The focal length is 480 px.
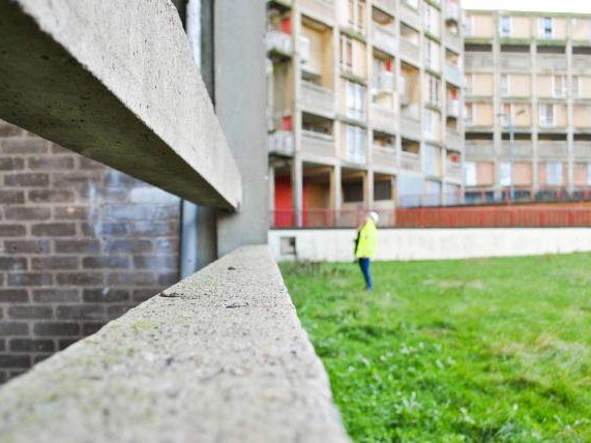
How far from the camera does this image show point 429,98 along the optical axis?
31.8 metres

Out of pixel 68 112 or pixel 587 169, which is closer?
pixel 68 112

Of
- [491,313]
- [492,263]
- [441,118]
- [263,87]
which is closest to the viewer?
[263,87]

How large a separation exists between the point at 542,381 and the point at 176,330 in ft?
12.6

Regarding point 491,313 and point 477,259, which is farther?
point 477,259

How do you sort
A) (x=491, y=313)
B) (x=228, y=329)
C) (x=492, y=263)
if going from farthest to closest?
1. (x=492, y=263)
2. (x=491, y=313)
3. (x=228, y=329)

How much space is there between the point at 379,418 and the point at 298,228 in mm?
15610

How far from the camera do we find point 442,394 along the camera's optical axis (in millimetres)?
3667

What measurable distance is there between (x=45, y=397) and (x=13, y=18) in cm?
46

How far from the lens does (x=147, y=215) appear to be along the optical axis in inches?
162

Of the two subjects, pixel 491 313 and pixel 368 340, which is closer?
pixel 368 340

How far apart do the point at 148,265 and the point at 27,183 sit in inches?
48.7

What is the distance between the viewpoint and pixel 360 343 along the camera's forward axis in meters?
5.15

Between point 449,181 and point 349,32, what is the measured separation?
45.9 ft

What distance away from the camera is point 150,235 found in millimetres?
4098

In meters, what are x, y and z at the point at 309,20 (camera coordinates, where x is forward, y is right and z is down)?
(23.48, 0.71, -9.87)

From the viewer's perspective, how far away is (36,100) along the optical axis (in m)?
0.91

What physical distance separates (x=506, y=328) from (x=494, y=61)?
37.2m

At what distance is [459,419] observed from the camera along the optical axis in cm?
319

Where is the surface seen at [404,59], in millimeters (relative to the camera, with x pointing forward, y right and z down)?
(28891, 6572, -9793)

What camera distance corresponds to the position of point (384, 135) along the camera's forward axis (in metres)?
28.6

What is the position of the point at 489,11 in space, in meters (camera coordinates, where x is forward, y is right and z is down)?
(37.79, 15.34, -16.60)

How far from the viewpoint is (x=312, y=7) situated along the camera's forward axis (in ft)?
76.0
